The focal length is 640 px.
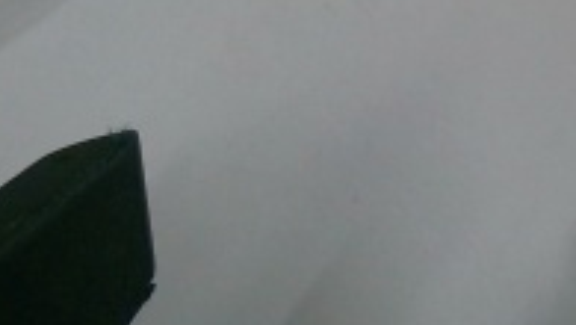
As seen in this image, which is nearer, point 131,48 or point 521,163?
point 521,163

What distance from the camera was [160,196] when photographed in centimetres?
14.9

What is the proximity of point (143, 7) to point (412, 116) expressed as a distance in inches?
3.15

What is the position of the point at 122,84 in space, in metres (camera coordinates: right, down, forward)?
(-0.040, -0.020, 0.167)

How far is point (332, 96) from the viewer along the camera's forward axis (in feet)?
0.53

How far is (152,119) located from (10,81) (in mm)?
38

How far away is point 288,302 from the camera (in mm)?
133

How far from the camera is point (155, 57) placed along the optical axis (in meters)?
0.17

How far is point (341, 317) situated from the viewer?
0.429 ft

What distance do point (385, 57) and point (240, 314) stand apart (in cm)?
7.5

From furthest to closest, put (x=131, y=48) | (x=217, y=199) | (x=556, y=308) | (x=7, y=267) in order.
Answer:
(x=131, y=48), (x=217, y=199), (x=556, y=308), (x=7, y=267)

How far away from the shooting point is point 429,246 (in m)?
0.14

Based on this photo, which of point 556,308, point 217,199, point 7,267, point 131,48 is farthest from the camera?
point 131,48

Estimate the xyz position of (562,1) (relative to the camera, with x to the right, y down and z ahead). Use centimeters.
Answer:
(7.9, -4.7, 17.3)

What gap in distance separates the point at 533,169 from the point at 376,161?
3.7 cm

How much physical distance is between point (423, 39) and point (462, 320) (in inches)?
3.02

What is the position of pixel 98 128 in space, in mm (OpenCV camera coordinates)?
(-43, -8, 160)

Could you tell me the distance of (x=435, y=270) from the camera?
0.13 meters

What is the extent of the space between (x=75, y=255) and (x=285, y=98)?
0.296 ft

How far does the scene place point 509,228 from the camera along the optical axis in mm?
137

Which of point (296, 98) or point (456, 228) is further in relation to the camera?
point (296, 98)

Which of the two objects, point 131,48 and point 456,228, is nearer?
point 456,228

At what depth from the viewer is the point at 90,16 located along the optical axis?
0.18 meters
